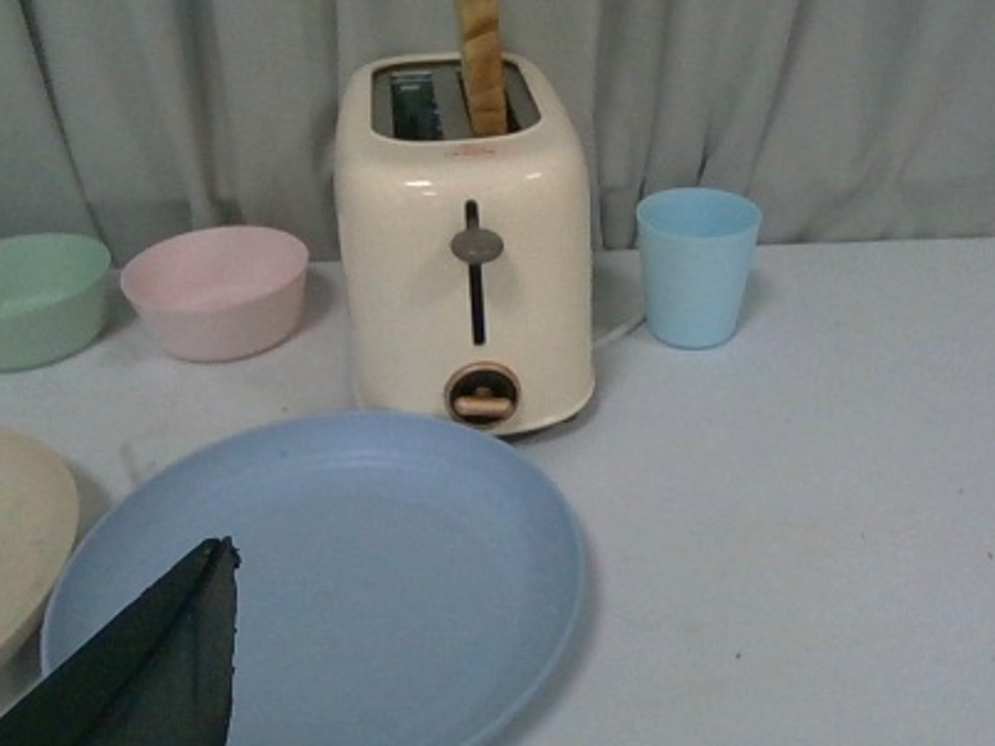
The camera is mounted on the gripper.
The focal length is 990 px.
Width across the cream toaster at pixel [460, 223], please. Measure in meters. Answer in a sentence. The cream toaster at pixel [460, 223] has a width of 0.125 m.
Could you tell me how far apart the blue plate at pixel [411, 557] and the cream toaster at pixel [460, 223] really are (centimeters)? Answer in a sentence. The segment joining the blue plate at pixel [411, 557] and the cream toaster at pixel [460, 223] has a length of 16.1 cm.
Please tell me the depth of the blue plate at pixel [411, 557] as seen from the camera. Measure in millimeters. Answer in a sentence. The blue plate at pixel [411, 557] sits 470 mm from the camera.
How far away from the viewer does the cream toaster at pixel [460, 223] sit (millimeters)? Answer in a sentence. Along the camera's viewing axis, the cream toaster at pixel [460, 223] is 470 mm out.
